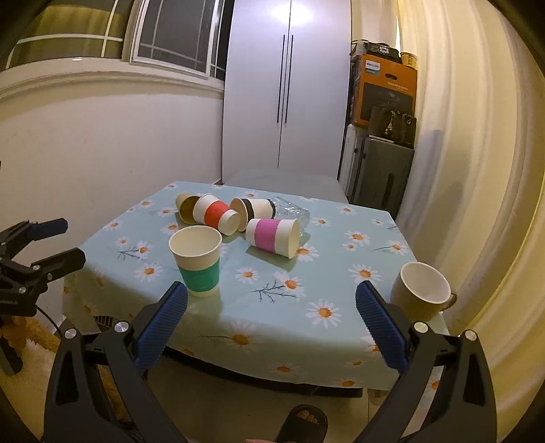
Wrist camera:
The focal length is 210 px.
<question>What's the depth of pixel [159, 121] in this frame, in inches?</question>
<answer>around 36.0in</answer>
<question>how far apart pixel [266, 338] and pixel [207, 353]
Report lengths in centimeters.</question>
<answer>around 13.6cm</answer>
